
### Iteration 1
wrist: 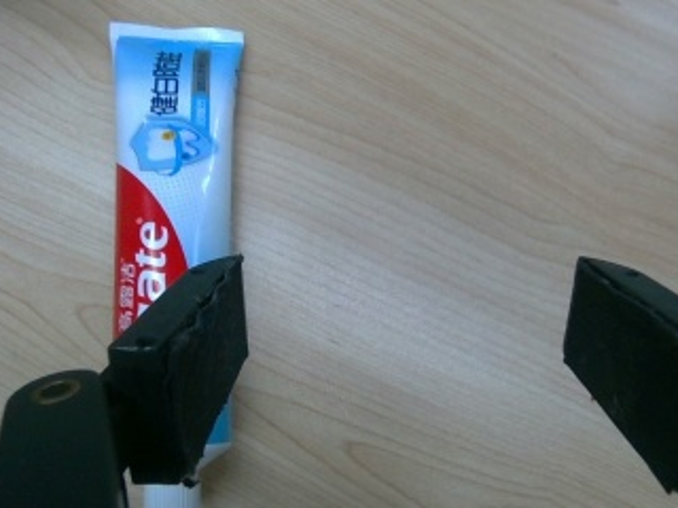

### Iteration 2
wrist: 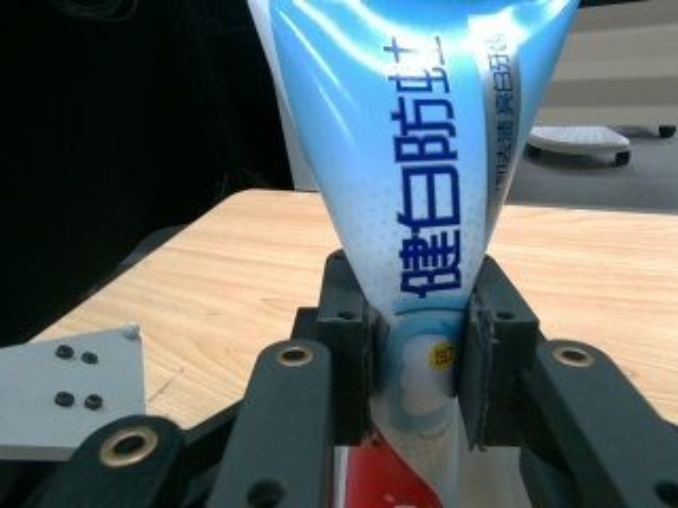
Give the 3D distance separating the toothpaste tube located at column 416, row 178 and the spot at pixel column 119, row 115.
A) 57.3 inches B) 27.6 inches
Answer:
A)
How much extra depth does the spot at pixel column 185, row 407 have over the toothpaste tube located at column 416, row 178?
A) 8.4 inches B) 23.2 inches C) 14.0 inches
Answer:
A)
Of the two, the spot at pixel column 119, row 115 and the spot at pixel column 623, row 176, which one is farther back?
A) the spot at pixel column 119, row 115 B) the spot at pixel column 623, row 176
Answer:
B)
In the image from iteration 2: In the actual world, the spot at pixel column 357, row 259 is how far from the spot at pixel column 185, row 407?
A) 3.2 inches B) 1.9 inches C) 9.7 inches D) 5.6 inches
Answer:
C)
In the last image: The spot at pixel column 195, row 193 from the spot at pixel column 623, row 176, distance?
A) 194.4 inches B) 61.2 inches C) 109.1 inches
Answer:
B)
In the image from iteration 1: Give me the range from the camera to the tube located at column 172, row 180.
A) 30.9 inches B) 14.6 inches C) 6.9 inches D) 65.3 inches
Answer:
C)
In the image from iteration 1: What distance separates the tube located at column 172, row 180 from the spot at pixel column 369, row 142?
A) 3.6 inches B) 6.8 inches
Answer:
A)
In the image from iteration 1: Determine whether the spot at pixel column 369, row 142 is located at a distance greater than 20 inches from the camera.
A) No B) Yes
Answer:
A)
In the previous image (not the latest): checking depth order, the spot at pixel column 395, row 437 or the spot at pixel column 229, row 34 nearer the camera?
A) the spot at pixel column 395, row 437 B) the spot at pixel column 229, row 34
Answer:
A)
